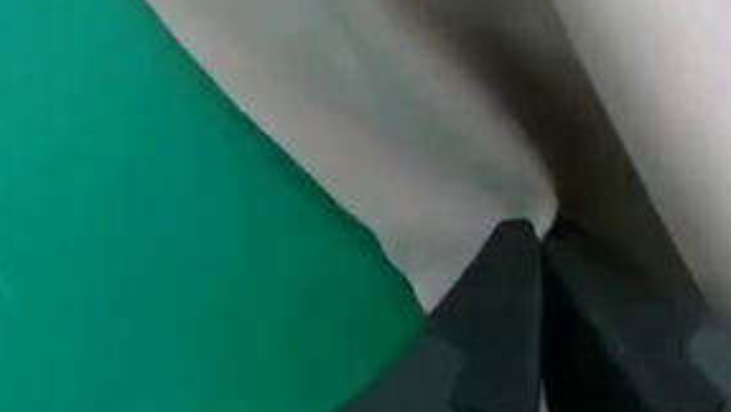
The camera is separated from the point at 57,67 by 13.1 cm.
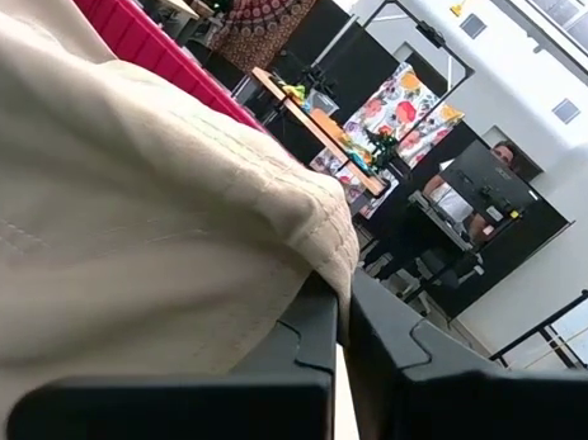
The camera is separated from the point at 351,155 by 283.5 cm.
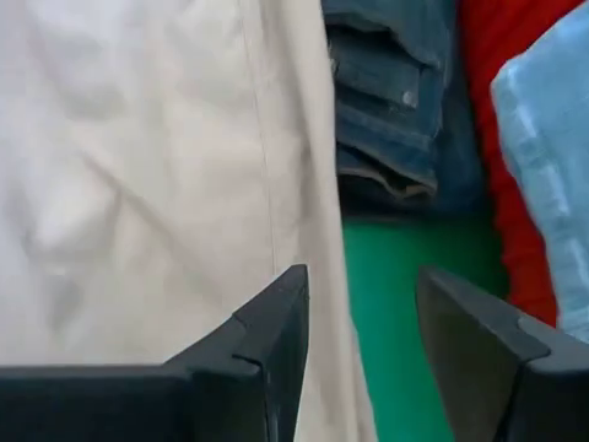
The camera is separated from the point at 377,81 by 29.5 cm.
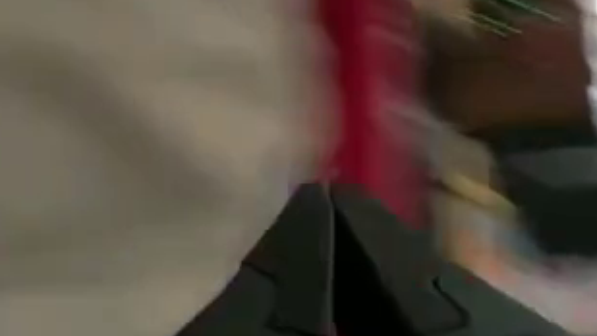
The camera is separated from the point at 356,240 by 8.2 cm.
